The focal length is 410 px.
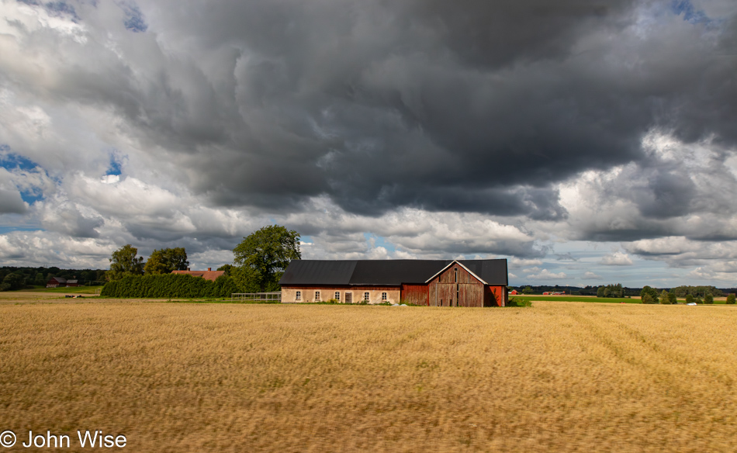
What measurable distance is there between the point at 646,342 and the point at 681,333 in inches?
304

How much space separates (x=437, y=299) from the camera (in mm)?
54688

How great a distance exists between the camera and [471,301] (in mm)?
53375

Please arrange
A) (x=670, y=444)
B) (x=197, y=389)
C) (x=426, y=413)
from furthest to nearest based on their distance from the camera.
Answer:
(x=197, y=389)
(x=426, y=413)
(x=670, y=444)

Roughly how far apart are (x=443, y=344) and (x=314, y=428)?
12.6 metres

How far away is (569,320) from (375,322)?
17205 millimetres

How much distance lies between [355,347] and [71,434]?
1234 centimetres

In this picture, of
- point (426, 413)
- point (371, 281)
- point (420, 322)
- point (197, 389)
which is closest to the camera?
point (426, 413)

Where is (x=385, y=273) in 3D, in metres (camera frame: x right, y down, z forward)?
(2.47, 6.94, 60.84)

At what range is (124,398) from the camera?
36.1ft

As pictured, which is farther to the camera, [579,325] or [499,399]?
[579,325]

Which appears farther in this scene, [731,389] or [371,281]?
[371,281]

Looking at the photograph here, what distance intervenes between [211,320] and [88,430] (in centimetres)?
2427

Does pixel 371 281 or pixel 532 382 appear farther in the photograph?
pixel 371 281

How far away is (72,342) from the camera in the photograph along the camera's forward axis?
1994 cm

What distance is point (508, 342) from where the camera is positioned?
2117 centimetres

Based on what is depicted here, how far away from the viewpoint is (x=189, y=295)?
252 ft

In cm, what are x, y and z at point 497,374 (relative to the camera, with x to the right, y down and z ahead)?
(444, 508, 1412)

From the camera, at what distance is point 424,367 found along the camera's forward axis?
1521 centimetres

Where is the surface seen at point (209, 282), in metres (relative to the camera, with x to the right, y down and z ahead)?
(-30.07, 10.66, 77.94)

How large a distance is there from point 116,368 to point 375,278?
46.3 meters

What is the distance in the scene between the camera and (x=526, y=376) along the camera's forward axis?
13859 millimetres

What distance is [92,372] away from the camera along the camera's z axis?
45.3ft
